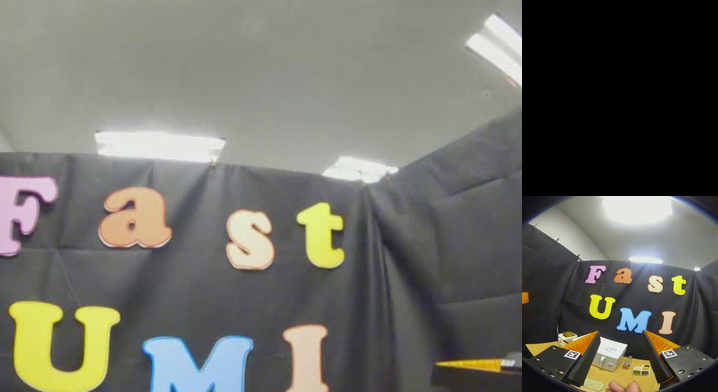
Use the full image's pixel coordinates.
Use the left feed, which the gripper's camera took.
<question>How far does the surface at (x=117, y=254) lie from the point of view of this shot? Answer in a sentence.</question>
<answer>In camera coordinates, the surface at (x=117, y=254) has a depth of 1043 millimetres.</answer>
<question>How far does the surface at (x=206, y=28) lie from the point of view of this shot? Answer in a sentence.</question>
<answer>In camera coordinates, the surface at (x=206, y=28) has a depth of 2369 millimetres.</answer>
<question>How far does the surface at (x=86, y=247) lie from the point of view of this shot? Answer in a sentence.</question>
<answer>In camera coordinates, the surface at (x=86, y=247) has a depth of 1019 millimetres.</answer>
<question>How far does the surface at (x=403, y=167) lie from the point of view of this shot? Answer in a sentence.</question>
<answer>In camera coordinates, the surface at (x=403, y=167) has a depth of 1469 millimetres.</answer>
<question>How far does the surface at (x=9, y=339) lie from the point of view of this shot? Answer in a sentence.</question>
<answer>In camera coordinates, the surface at (x=9, y=339) has a depth of 742 millimetres.</answer>
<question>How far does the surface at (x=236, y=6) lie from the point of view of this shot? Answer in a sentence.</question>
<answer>In camera coordinates, the surface at (x=236, y=6) has a depth of 2220 millimetres.</answer>
